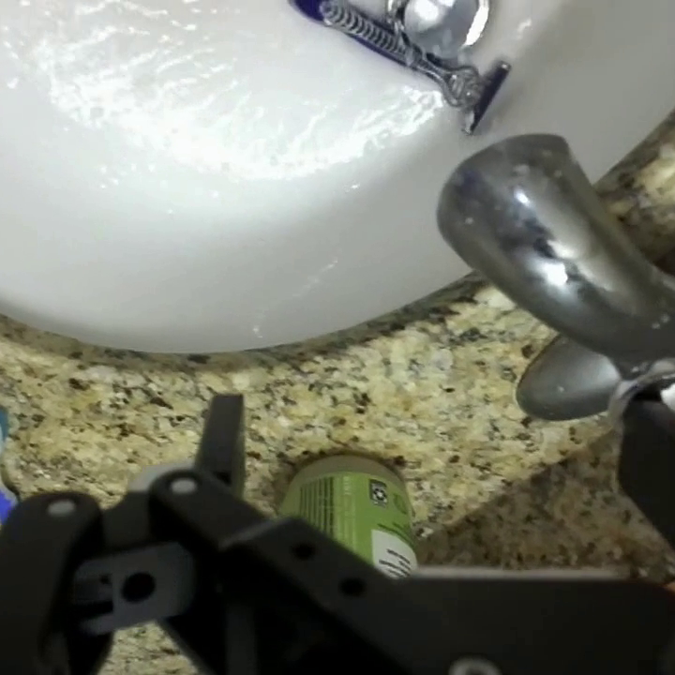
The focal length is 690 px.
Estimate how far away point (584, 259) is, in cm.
18.4
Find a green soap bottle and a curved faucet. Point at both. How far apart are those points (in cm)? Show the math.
Green soap bottle: at (354, 510), depth ~ 32.5 cm
Curved faucet: at (589, 273), depth ~ 18.6 cm
Offset in the image plane ~ 11.2 cm
Depth offset = 32.5 - 18.6 = 13.9 cm
Straight-line distance = sqrt(offset in the image plane**2 + depth offset**2) = sqrt(11.2**2 + 13.9**2) = 17.9 cm
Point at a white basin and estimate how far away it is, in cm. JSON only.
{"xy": [101, 225], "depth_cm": 36.1}
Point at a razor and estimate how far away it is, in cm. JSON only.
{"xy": [373, 37], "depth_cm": 34.8}
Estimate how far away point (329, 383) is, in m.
0.323
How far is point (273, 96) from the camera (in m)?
0.369
